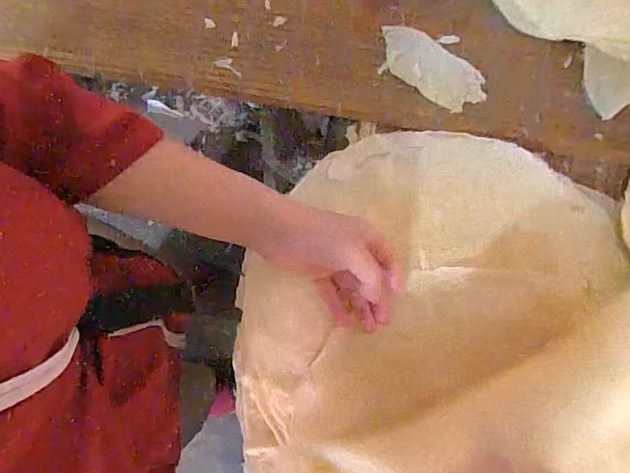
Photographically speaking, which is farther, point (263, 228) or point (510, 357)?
point (510, 357)

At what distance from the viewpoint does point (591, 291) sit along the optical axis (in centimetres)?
45.5

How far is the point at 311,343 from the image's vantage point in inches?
17.18

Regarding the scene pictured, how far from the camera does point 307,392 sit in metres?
0.429

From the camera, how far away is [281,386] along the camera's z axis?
432mm

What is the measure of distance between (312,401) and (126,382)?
161mm

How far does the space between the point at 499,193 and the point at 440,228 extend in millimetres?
64

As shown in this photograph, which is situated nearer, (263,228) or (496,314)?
(263,228)

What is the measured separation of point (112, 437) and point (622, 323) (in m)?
0.432

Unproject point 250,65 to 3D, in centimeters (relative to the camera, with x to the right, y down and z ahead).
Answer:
(-6.5, -17.1, 47.9)

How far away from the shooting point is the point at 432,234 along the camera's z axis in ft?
1.501

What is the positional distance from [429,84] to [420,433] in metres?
0.325

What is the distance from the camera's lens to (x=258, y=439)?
0.434m

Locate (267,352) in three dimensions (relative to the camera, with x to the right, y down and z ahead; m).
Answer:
(-0.044, 0.106, 0.438)

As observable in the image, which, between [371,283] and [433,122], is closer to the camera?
[371,283]

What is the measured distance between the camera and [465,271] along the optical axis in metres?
0.454

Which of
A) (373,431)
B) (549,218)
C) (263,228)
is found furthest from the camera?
(549,218)

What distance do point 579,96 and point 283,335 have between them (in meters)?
0.370

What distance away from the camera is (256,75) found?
1.567 ft

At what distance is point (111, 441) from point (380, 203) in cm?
29.8

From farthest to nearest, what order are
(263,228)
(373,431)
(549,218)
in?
(549,218), (373,431), (263,228)

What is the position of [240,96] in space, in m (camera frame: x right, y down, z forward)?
(-0.075, -0.140, 0.479)

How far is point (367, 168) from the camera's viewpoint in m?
0.461
